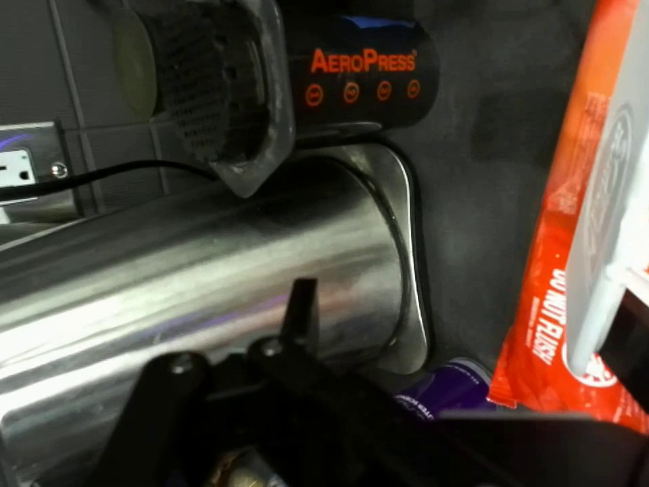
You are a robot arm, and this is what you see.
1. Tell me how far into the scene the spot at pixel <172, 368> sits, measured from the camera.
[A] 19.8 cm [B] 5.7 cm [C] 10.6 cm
C
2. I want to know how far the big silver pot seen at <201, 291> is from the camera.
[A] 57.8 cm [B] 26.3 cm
B
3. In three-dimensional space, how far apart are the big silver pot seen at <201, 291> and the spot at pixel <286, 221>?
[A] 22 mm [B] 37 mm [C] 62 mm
C
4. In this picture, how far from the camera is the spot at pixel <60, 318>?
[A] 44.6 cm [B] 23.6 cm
B
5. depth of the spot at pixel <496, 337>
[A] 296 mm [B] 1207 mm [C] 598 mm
A
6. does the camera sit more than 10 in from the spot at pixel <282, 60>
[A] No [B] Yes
A
